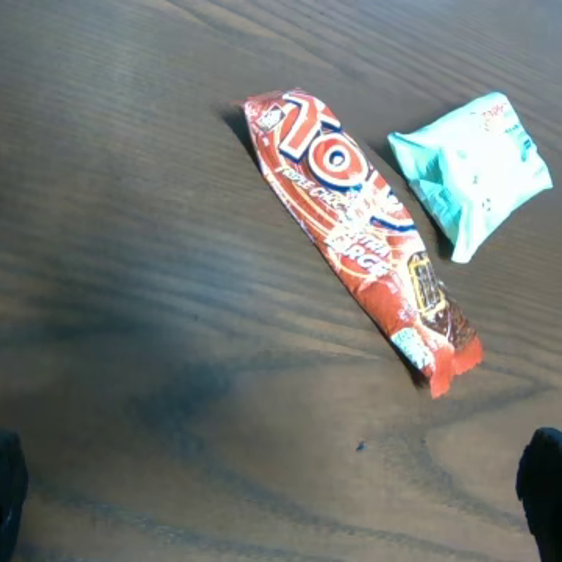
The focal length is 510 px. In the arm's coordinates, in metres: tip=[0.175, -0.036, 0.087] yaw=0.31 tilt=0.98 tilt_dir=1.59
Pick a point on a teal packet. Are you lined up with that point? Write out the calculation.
Teal packet: pixel (473, 170)
Where the gripper would land if lowered vertically: (149, 493)
Offset right in the picture ≈ 0.156 m
Offset up in the picture ≈ 0.167 m
Picture right, in the arm's axes = (cos(yaw), sin(yaw)) = (cos(0.31), sin(0.31)) = (0.952, 0.305)
Picture up, in the arm's axes = (-sin(yaw), cos(yaw)) = (-0.305, 0.952)
Move = offset right * picture right + offset up * picture up = 0.156 * (0.952, 0.305) + 0.167 * (-0.305, 0.952) = (0.098, 0.207) m
New position = tip + move = (0.175, -0.036) + (0.098, 0.207) = (0.273, 0.171) m
Length of the move = sqrt(0.098^2 + 0.207^2) = 0.229 m
Lined up (within 0.02 m)? 0.229 >= 0.02, so no
